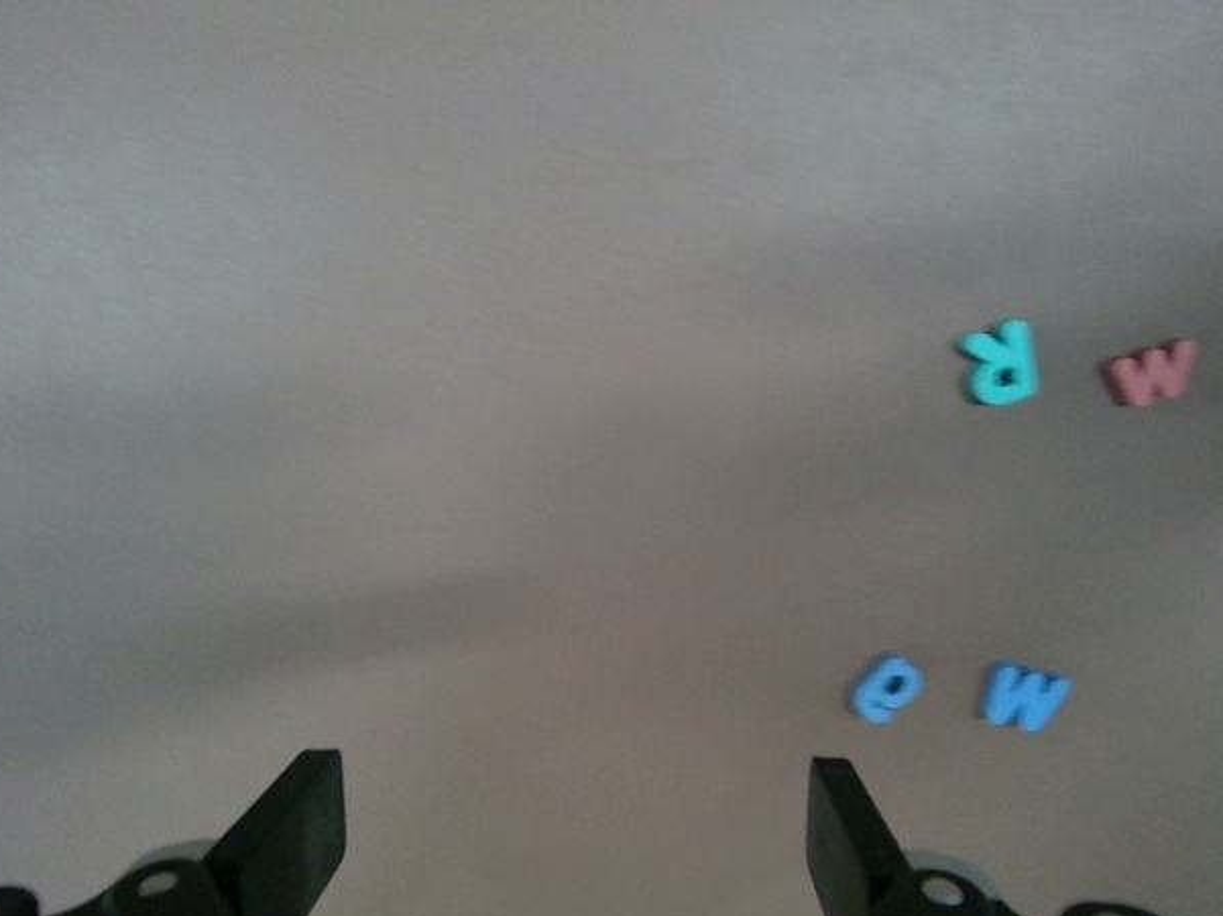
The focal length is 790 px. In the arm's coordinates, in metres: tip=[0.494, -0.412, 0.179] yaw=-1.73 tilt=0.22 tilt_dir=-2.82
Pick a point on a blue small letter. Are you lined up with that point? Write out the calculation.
Blue small letter: pixel (886, 691)
Spot straight below the gripper: (558, 524)
Gap right in the picture ≈ 0.154 m
Gap up in the picture ≈ -0.093 m
Picture right, in the arm's axes = (cos(yaw), sin(yaw)) = (cos(-1.73), sin(-1.73)) = (-0.159, -0.987)
Picture up, in the arm's axes = (-sin(yaw), cos(yaw)) = (0.987, -0.159)
Move = gap right × picture right + gap up × picture up = 0.154 × (-0.159, -0.987) + (-0.093) × (0.987, -0.159) = (-0.116, -0.137) m
Goal = tip + move = (0.494, -0.412) + (-0.116, -0.137) = (0.378, -0.549) m
Length of the move = √((-0.116)² + (-0.137)²) = 0.180 m
Lined up (within 0.02 m)? 0.180 ≥ 0.02, so no
